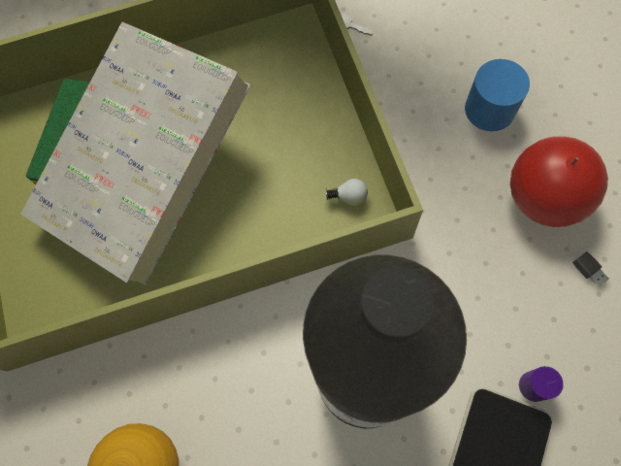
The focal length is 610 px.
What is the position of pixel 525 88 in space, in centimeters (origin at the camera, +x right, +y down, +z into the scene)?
(20.5, -13.7, 57.9)

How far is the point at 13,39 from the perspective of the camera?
1.947ft

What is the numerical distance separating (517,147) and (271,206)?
25.6 cm

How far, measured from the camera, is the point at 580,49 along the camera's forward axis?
2.128 ft

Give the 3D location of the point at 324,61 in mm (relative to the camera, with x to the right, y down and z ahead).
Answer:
(15, -184, 654)

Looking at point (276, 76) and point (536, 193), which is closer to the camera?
point (536, 193)

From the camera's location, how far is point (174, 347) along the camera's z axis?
56.3 centimetres

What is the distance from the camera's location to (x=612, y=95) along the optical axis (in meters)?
0.629

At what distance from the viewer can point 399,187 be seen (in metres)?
0.551

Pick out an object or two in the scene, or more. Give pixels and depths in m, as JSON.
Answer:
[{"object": "cylinder", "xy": [540, 383], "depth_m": 0.504}, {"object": "bottle", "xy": [382, 340], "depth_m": 0.264}, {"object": "bulb", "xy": [349, 192], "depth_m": 0.577}]

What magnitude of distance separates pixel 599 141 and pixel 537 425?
0.952ft

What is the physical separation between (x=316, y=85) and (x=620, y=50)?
1.065ft

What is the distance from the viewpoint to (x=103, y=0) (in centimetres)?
69.7

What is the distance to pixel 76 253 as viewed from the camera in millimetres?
594

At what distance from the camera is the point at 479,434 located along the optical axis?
51.9 centimetres

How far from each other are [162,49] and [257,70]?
0.420 ft

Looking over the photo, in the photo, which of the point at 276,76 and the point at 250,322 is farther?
the point at 276,76
